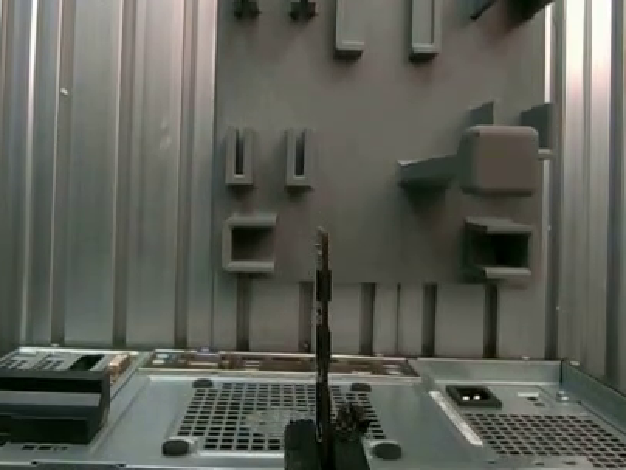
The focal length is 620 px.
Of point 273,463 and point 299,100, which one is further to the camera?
point 299,100

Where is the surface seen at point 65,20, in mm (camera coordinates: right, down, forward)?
(-158, -137, 376)

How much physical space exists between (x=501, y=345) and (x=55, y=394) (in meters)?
0.271

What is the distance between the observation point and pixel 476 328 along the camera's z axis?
402mm

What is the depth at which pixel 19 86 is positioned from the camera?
377 millimetres

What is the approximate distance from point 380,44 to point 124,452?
0.903 ft

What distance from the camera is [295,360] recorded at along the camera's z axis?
37.3 cm

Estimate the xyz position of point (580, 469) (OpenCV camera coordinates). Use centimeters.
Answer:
(10.0, 8.7, 24.0)

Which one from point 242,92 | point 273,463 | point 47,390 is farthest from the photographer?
point 242,92

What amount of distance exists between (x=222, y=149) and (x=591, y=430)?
25.4 cm

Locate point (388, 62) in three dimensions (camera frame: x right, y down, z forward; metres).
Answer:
(0.047, -0.109, 0.383)

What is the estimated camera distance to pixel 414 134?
0.387 meters

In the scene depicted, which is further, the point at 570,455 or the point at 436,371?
the point at 436,371

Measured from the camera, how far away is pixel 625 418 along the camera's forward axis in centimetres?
32.1

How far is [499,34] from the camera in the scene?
0.388m

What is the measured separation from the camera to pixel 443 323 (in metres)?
0.401

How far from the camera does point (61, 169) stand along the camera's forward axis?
0.382 meters

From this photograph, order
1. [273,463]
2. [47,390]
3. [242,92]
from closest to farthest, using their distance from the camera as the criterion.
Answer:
[273,463]
[47,390]
[242,92]

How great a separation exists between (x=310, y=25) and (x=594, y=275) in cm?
24.1

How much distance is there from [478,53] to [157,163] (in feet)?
0.705

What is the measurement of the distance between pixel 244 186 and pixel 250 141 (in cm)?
3.3

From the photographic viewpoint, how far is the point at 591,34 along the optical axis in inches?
15.62
